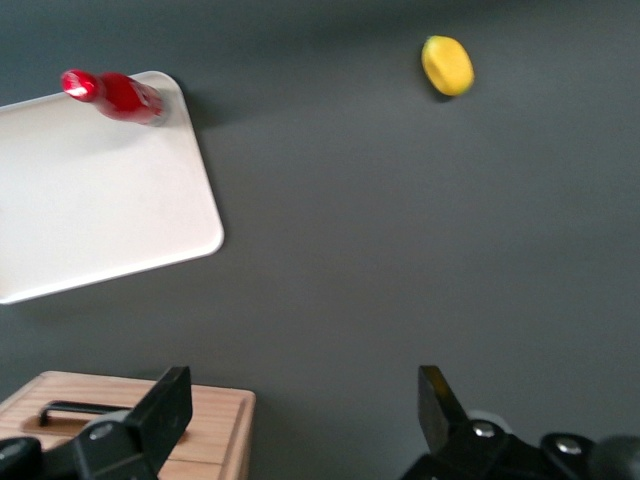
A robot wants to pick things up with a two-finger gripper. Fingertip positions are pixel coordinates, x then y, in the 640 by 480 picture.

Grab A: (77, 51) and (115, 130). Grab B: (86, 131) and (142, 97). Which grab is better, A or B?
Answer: A

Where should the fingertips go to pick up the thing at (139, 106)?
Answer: [[94, 118], [106, 67]]

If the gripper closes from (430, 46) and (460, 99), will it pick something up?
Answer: No

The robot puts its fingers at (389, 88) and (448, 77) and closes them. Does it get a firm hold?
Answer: No

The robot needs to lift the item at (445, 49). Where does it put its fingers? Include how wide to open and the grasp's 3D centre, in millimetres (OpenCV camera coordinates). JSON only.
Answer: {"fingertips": [[416, 83], [470, 50]], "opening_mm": 89, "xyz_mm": [168, -246, 541]}

